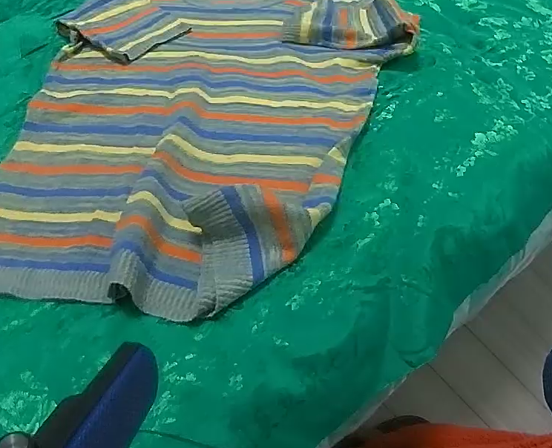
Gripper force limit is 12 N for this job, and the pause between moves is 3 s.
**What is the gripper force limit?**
The gripper force limit is 12 N.

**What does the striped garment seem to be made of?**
Knitted fabric

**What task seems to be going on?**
Folding or straightening clothing

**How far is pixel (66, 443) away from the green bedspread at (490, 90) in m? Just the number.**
0.520

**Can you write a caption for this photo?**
A striped short-sleeved top lies with a corner turned up on a shiny green cover.

